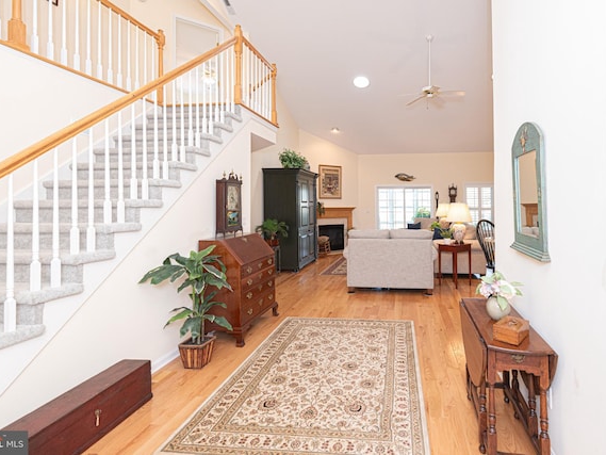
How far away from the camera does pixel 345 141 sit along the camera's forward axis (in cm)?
1003

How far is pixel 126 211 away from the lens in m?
2.77

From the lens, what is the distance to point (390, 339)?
3691mm

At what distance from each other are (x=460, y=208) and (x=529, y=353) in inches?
173

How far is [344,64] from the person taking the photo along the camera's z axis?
685 centimetres

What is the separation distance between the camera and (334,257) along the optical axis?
949cm

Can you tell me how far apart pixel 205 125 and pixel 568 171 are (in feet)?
9.56

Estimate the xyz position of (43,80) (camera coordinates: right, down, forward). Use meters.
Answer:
(-2.07, -1.17, 3.15)

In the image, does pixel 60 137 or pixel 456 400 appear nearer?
pixel 60 137

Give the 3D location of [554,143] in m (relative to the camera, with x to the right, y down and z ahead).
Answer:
(1.12, -0.38, 1.81)

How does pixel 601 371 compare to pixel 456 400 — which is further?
pixel 456 400

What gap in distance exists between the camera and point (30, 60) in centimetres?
301

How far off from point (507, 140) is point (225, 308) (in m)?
2.54

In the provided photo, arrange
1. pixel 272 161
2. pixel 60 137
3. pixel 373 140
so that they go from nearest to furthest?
1. pixel 60 137
2. pixel 272 161
3. pixel 373 140

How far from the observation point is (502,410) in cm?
244

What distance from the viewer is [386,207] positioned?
11111 millimetres

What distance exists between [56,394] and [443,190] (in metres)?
10.2

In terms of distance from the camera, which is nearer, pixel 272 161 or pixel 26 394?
pixel 26 394

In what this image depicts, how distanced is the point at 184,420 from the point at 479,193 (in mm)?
10144

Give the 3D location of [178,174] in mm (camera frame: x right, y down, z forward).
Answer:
(-1011, -432, 3226)

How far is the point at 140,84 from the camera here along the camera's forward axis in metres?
4.63

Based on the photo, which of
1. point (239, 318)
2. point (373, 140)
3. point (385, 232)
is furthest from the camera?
point (373, 140)

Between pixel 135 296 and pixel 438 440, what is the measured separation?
2.09 metres
